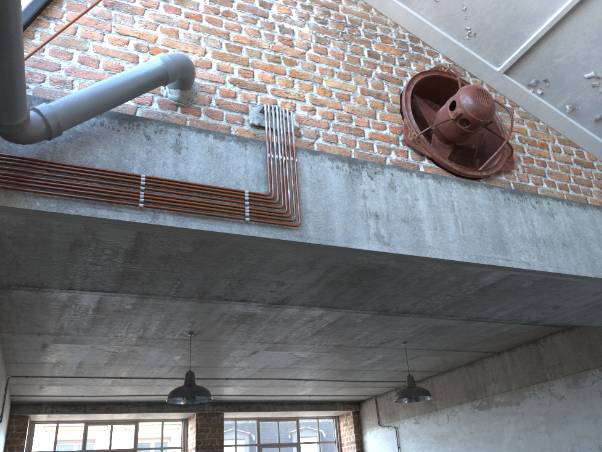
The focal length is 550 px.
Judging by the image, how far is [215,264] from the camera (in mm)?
3373

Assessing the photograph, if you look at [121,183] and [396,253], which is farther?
[396,253]

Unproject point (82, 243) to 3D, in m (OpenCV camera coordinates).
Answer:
(-1.19, 0.09, 2.98)

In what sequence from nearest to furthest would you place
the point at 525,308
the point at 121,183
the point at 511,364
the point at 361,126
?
1. the point at 121,183
2. the point at 361,126
3. the point at 525,308
4. the point at 511,364

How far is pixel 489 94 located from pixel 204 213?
245 cm

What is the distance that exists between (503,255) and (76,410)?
28.1ft

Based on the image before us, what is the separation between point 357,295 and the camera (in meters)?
4.09

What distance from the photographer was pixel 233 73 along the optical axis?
366 cm

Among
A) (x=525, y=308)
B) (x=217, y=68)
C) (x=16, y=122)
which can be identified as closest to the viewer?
(x=16, y=122)

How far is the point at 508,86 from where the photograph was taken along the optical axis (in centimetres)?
474

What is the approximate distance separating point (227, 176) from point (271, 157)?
32 centimetres

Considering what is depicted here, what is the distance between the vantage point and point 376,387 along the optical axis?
34.6ft

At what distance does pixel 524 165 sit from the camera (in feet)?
14.8

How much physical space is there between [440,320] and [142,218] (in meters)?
4.70

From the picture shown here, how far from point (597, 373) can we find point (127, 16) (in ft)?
21.9

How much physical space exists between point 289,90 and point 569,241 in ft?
7.86

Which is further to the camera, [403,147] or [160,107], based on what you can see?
[403,147]

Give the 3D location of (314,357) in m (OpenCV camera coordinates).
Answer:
(0.20, 1.91, 7.92)

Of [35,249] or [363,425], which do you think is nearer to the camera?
[35,249]

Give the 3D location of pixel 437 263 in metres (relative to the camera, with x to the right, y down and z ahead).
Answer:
(0.90, 0.25, 3.61)

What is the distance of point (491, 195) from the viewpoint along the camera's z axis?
402 centimetres

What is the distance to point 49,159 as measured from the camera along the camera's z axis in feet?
9.05

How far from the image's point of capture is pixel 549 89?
4.67 meters
